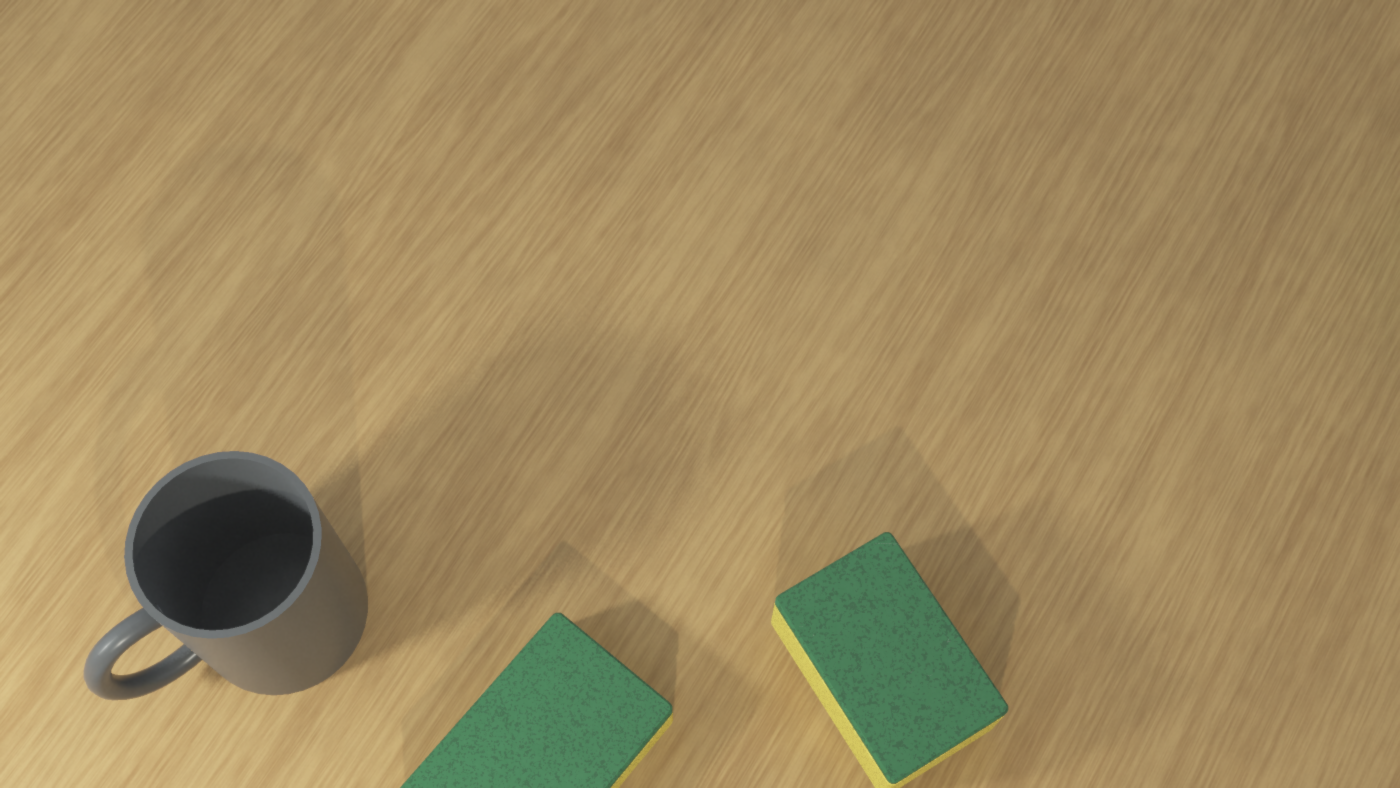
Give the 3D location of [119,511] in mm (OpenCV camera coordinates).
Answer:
(-252, 51, 708)

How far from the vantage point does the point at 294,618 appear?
0.605 m

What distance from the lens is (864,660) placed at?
64.8cm

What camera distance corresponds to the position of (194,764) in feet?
2.187

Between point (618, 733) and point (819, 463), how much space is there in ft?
0.500

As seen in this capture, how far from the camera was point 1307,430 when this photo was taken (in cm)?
72.8

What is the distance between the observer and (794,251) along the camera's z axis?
2.492ft

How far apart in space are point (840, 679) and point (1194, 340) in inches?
9.45

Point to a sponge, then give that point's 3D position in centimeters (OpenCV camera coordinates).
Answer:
[887,662], at (7.5, 10.7, 64.8)

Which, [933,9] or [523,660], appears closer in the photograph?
[523,660]

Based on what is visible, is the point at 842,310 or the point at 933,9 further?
the point at 933,9

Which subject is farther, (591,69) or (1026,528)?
(591,69)

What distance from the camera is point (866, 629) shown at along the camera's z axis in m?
0.653

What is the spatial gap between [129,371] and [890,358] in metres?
0.343

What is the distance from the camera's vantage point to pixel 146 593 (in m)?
0.601

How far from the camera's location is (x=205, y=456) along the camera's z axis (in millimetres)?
615

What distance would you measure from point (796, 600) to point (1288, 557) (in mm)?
221

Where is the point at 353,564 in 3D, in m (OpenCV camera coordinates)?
(-0.143, 0.070, 0.673)
